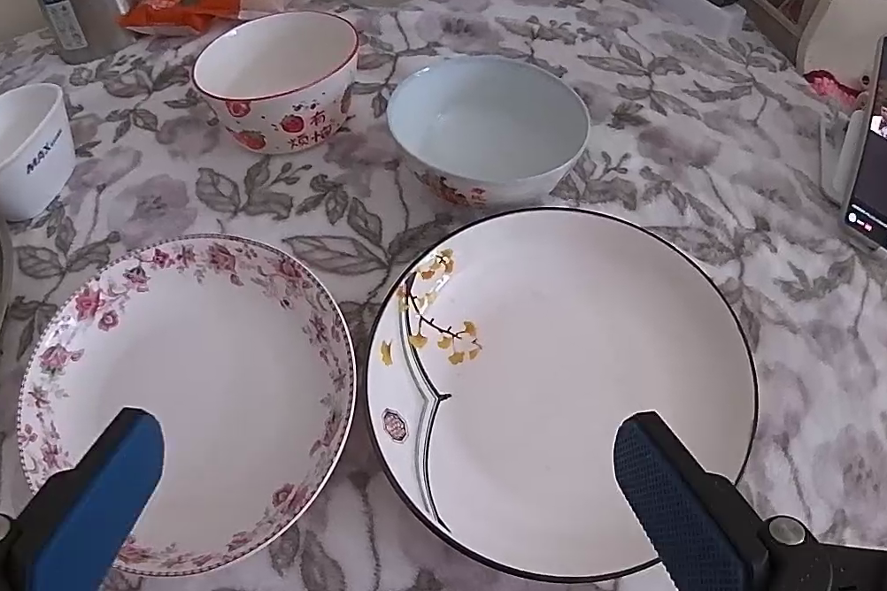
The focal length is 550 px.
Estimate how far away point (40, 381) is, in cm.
24.7
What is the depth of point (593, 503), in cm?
21.0
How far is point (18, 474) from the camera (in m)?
0.234
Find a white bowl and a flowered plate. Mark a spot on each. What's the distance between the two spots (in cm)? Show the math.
White bowl: at (489, 131), depth ≈ 33.1 cm
Flowered plate: at (214, 334), depth ≈ 28.0 cm
Difference in the image plane ≈ 19.7 cm
Depth difference = 33.1 - 28.0 = 5.1 cm
Total distance = √(difference in the image plane² + depth difference²) = √(19.7² + 5.1²) = 20.3 cm
